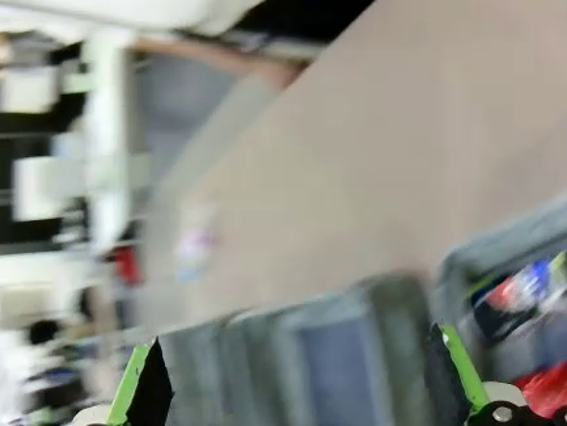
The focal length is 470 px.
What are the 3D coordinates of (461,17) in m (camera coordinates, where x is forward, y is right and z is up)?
(0.388, 0.160, 0.175)

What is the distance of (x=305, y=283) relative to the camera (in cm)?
63.3

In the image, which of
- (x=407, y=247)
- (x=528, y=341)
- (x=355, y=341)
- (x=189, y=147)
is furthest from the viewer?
(x=189, y=147)

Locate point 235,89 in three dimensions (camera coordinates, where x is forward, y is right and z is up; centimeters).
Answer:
(288.4, -29.6, 75.6)

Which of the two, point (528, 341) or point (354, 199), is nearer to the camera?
point (528, 341)

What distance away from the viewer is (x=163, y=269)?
408.9 cm

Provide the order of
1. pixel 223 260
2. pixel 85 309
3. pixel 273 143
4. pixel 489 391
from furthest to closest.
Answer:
1. pixel 85 309
2. pixel 223 260
3. pixel 273 143
4. pixel 489 391

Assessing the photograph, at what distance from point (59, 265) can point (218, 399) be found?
4.66 metres

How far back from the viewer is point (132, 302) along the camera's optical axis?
4535mm

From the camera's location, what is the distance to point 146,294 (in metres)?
4.57

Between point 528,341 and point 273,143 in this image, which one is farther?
point 273,143

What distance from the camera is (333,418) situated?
1.869ft

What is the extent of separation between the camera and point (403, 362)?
0.41m

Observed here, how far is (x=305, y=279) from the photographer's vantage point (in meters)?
0.63

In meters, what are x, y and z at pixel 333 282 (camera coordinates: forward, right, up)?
(0.581, 0.061, -0.085)

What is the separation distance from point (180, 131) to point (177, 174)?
35.2 cm

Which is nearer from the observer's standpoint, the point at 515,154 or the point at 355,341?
the point at 515,154

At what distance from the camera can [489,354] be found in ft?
1.16

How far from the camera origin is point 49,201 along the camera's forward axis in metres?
4.17

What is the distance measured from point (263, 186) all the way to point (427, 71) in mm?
352

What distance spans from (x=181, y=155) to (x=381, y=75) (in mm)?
3394

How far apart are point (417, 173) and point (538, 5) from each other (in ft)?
0.65

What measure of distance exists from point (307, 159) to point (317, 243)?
109 mm
